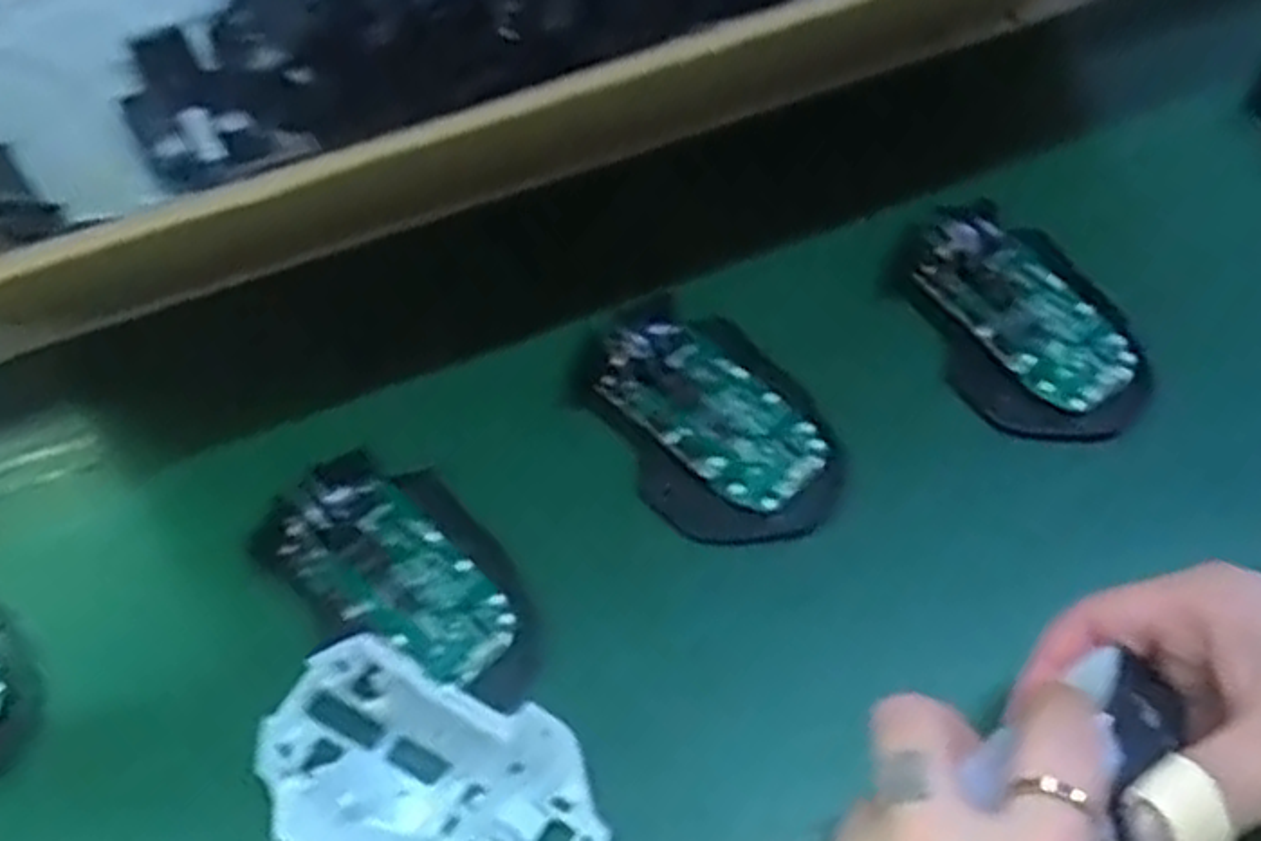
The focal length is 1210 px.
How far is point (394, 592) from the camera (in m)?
0.424
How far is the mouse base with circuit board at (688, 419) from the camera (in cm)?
47.5
